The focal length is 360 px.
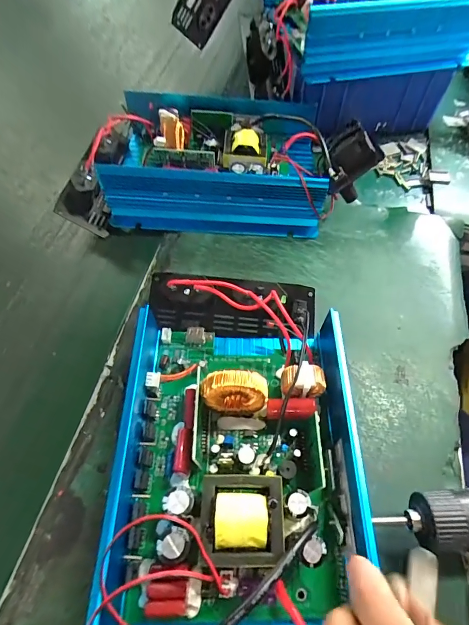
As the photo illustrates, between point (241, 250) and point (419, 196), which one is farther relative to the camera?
point (419, 196)

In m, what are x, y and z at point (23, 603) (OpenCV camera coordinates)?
(-0.122, 0.169, 0.201)

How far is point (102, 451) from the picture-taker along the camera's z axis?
253 millimetres

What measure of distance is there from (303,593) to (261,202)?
12.53 inches

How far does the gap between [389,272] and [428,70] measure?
0.251 metres

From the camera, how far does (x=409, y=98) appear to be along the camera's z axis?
1.497 feet

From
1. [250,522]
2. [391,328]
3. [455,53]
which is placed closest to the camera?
[250,522]

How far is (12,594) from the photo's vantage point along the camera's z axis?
20.6 centimetres

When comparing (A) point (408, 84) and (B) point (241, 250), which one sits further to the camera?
(A) point (408, 84)

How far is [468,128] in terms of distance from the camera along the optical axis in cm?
48.0

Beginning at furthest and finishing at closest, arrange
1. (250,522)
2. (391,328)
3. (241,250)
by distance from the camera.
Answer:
1. (241,250)
2. (391,328)
3. (250,522)

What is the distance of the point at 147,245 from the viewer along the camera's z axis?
1.261ft

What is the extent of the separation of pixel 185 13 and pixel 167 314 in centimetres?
45.4

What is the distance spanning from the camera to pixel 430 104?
0.476 metres

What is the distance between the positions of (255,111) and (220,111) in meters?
0.040

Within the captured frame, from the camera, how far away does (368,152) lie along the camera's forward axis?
1.090 ft

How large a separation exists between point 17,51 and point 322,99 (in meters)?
1.315

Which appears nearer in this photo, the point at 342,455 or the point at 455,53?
the point at 342,455

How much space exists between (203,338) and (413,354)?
0.181 meters

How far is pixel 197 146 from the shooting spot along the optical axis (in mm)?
420

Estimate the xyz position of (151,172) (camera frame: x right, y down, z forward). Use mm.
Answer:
(-74, -125, 338)

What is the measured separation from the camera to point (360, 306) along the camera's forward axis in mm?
330

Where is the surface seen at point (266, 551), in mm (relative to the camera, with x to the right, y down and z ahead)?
(17, 128, 181)
